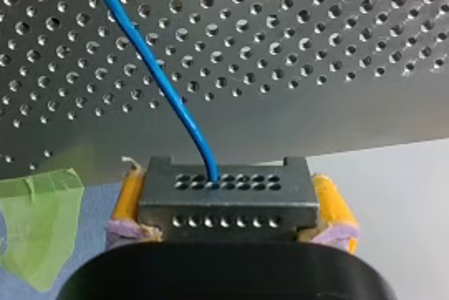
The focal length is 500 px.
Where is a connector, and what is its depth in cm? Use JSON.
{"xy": [221, 196], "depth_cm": 11.1}
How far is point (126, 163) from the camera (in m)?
0.39
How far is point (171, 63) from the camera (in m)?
0.34
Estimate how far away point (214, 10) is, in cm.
31.8
